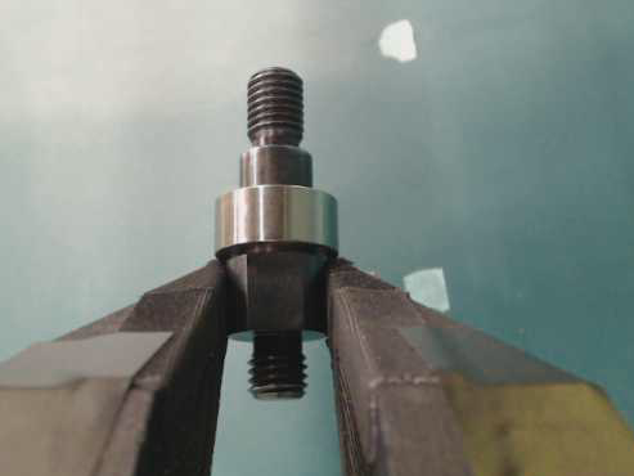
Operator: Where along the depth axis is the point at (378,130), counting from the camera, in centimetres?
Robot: ~25.8 cm
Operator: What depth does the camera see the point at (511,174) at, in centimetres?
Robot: ~24.7 cm
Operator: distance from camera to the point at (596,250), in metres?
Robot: ~0.234 m
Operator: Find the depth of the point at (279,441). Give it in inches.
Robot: ~8.7 in
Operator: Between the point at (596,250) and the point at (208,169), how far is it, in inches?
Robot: ~4.6 in
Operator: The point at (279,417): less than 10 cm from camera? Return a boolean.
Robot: false
